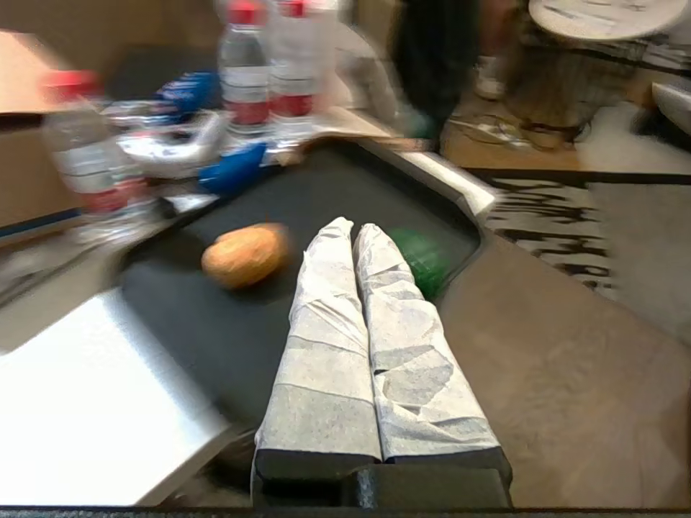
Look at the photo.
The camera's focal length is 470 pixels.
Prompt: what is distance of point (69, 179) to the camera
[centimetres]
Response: 54.0

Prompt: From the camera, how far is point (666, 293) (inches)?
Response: 68.3

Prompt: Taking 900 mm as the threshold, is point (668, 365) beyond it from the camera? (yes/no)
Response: Yes

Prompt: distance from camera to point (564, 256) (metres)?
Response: 1.818

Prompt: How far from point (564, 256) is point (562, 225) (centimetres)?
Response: 17.4

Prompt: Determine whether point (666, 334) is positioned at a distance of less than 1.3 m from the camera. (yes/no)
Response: No

